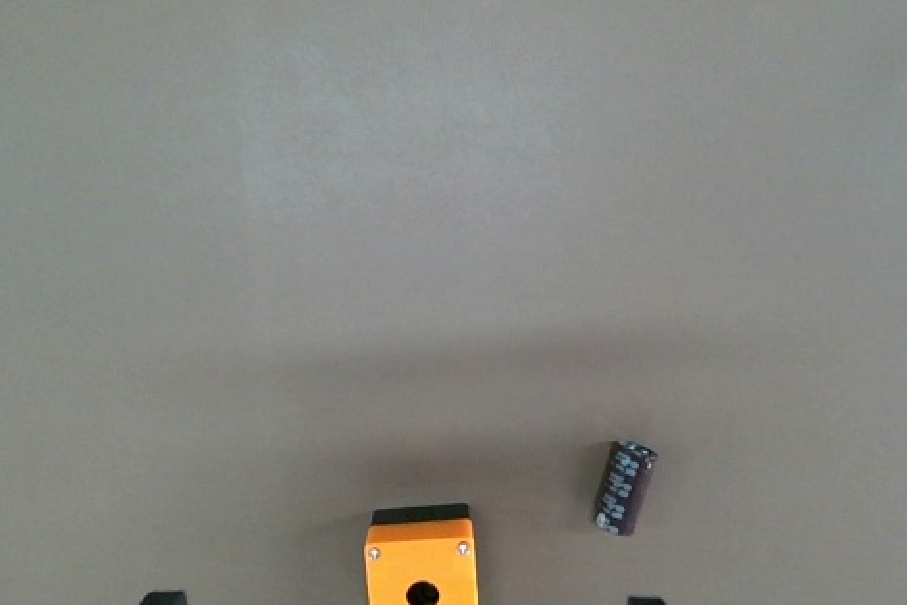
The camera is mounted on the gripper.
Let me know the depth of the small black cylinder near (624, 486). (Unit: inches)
Close to 20.7 in.

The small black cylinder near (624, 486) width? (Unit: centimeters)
Probably around 3.2 cm.

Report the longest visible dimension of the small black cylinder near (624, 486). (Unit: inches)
I'd say 2.7 in.

